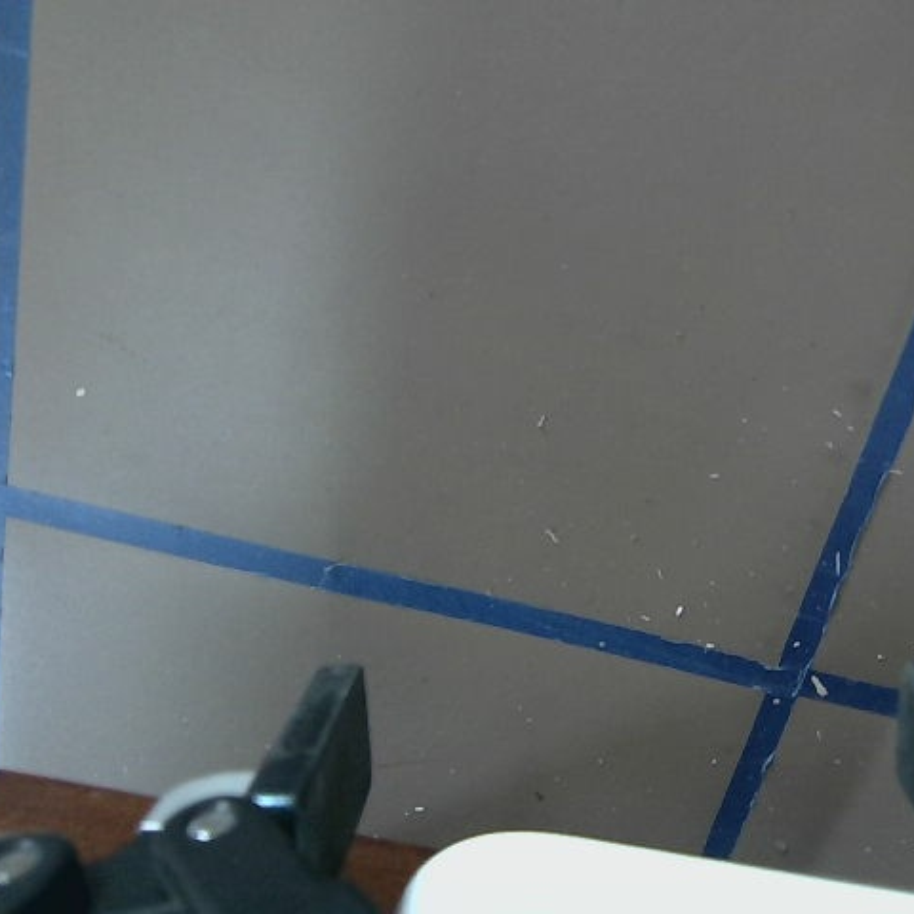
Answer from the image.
Along the direction of approach, how far does the white bar handle at (678, 880) lie ahead of the tips?
(1) 0.145 m
(2) 0.015 m
(3) 0.032 m
(4) 0.068 m

(2)

Which horizontal and vertical shift centers the end effector on the white bar handle at (678, 880)?
(1) right: 0.011 m, up: 0.054 m
(2) right: 0.011 m, down: 0.054 m

(2)

